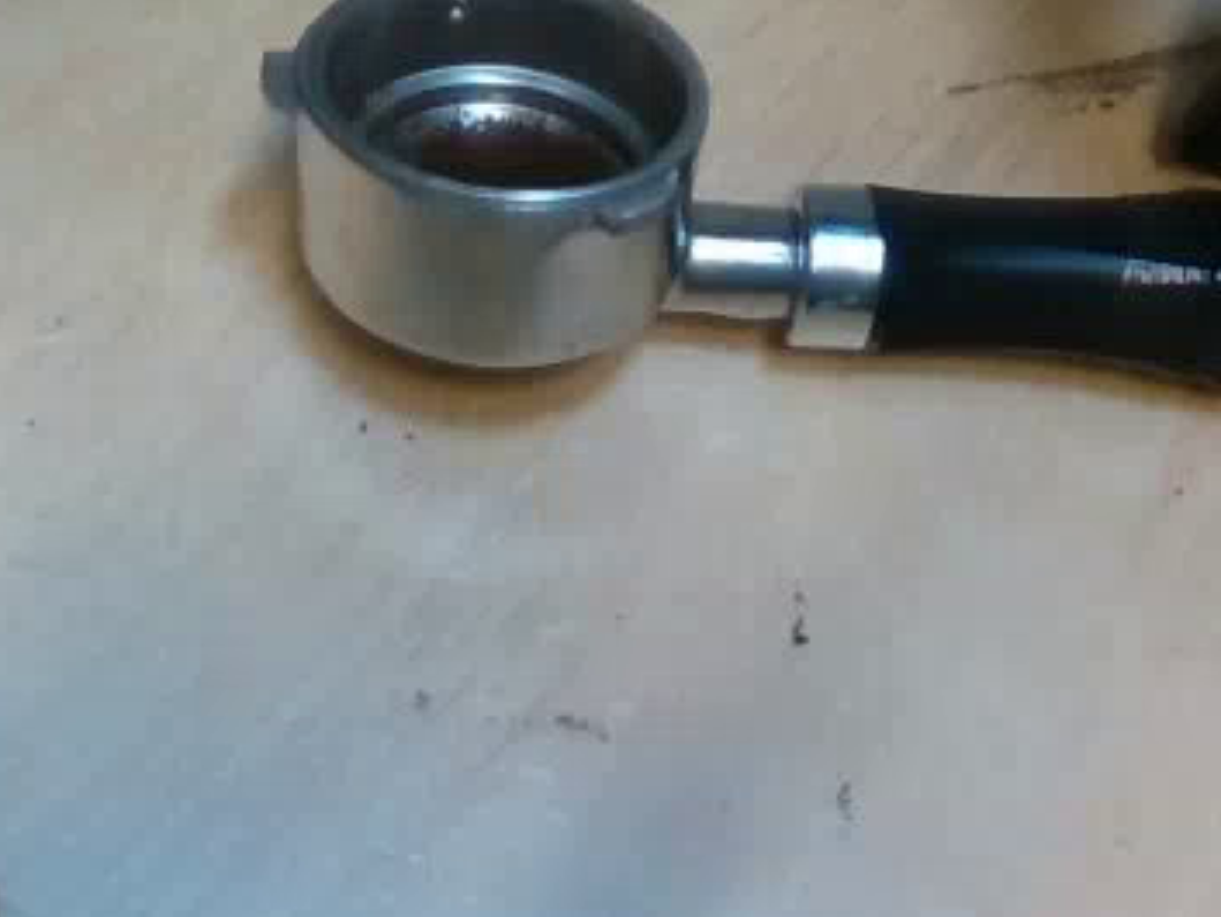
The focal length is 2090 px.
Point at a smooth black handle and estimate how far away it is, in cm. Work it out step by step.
Pixel: (1177, 285)
Opposite edges: (1088, 356), (1090, 200)
Apparent span = sqrt((1090 - 1088)^2 + (356 - 200)^2) = 156 px
Physical span ≈ 2.5 cm
Distance from the camera = focal length * physical span / apparent span = 2090 * 2.5 / 156 = 33.5 cm
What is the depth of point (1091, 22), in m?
0.389
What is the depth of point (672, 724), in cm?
30.8
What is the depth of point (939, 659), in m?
0.322
